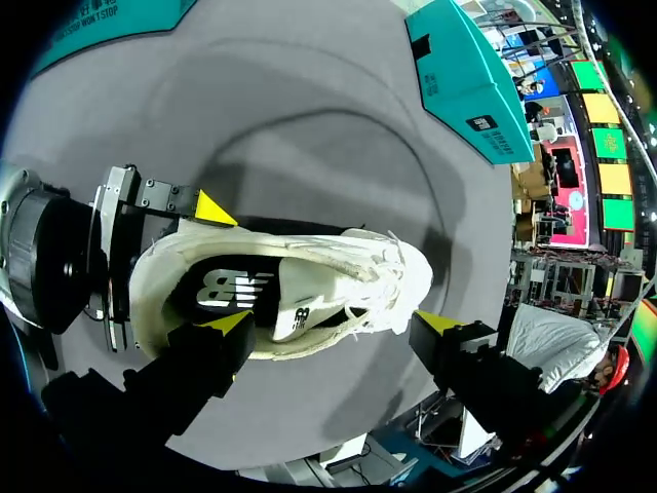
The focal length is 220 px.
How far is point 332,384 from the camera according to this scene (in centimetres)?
24.4

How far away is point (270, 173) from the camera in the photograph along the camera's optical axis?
7.70 inches

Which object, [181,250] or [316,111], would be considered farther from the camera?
[316,111]

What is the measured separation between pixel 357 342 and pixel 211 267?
0.207m

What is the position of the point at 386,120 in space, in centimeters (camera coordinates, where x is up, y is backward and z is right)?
(16.1, -26.6, 7.4)

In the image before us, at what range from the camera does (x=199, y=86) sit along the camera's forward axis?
0.148 m

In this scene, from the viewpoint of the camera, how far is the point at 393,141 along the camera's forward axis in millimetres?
273

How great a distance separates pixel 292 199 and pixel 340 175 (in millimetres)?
63

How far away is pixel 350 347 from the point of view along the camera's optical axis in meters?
0.255

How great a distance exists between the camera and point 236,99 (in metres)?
0.170

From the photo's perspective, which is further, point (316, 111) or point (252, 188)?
point (316, 111)

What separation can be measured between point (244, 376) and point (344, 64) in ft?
1.324

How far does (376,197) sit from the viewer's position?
10.28 inches

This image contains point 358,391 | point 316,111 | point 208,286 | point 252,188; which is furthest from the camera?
point 358,391

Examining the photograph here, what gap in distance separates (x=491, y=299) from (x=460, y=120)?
53.4 centimetres

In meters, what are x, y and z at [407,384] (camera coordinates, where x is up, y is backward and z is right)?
(-0.287, -0.332, 0.143)

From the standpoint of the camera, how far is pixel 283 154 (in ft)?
0.659

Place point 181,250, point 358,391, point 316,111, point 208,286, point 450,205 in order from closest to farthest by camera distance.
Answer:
1. point 181,250
2. point 208,286
3. point 316,111
4. point 358,391
5. point 450,205

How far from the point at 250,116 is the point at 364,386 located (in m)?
0.384

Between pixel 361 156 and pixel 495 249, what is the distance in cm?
52.9

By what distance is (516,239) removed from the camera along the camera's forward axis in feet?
6.788

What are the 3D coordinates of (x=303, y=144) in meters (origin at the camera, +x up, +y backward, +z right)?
(0.095, -0.210, -0.031)

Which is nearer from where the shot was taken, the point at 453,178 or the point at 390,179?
the point at 390,179
